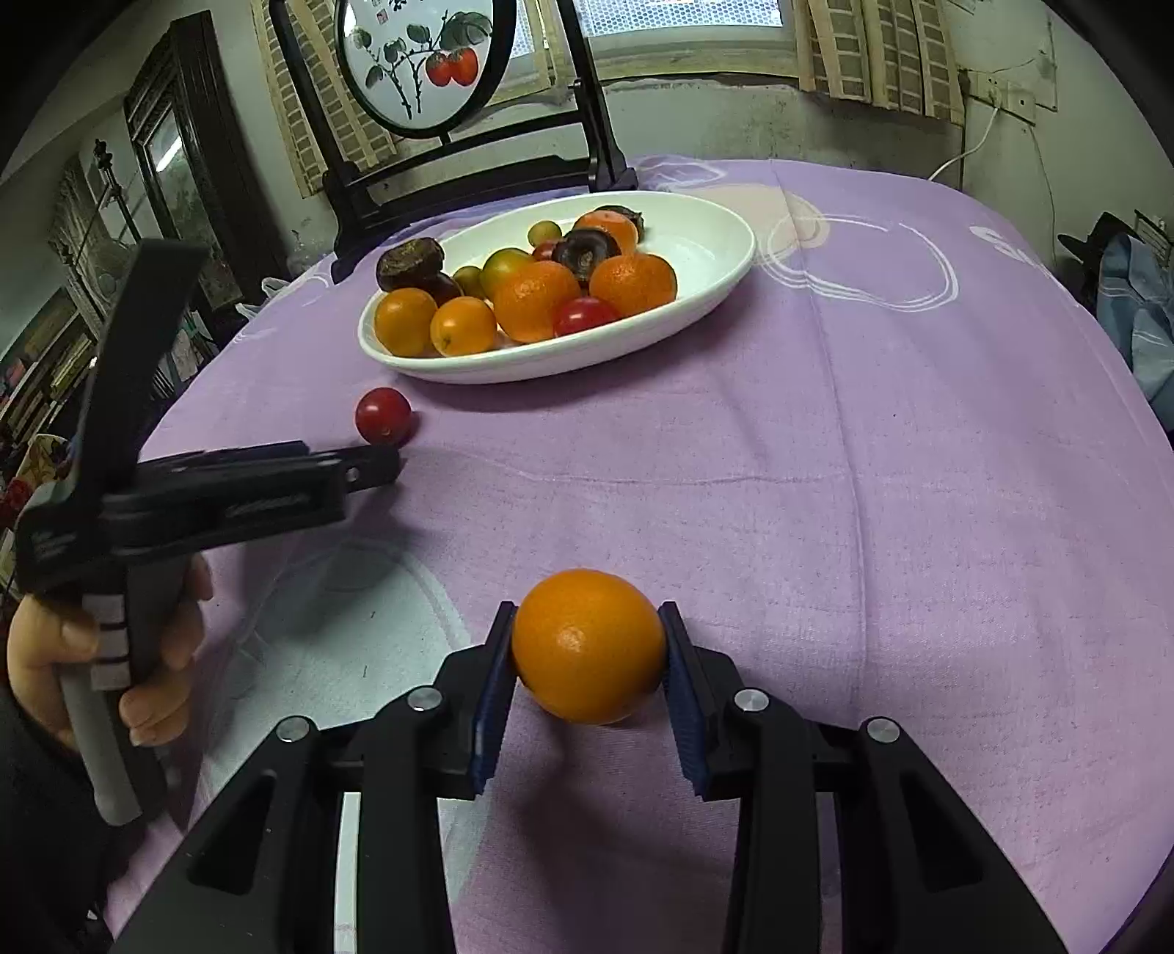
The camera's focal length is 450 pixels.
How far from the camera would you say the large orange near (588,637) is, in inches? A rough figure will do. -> 4 inches
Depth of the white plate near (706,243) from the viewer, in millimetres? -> 258 millimetres
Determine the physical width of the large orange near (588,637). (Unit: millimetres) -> 37 millimetres
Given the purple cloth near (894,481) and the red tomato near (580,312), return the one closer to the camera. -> the purple cloth
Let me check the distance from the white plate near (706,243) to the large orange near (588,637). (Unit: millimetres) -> 270 millimetres
